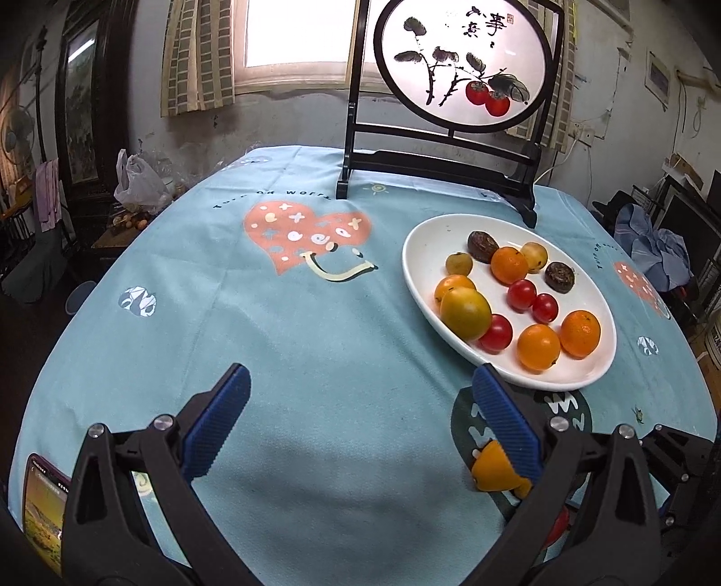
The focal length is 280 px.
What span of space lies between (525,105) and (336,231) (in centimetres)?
38.6

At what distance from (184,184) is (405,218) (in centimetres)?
107.0

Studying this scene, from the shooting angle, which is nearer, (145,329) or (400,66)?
(145,329)

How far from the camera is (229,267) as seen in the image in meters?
0.258

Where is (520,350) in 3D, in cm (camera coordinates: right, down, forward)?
(12.8, 5.2, 19.3)

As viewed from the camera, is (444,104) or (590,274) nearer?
(590,274)

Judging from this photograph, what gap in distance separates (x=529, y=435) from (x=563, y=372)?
0.188 meters

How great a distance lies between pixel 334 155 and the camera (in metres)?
0.564

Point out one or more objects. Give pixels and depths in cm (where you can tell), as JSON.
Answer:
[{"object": "phone", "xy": [43, 509]}, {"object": "plate", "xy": [423, 288]}, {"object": "orange fruit", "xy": [493, 469], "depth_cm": 12.2}, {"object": "big yellow-green fruit", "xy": [465, 313], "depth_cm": 18.5}]

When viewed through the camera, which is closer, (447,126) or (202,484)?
(202,484)

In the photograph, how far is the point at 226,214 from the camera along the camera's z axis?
31.6cm

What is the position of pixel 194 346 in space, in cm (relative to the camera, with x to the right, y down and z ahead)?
(-13.3, 4.8, 18.9)

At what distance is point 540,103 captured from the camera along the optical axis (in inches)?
12.41

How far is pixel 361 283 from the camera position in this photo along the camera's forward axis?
26.2 centimetres

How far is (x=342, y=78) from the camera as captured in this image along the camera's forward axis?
0.829 metres

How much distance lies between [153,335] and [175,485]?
0.200 meters

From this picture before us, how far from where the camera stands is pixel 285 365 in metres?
0.191

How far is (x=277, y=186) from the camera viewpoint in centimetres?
41.5
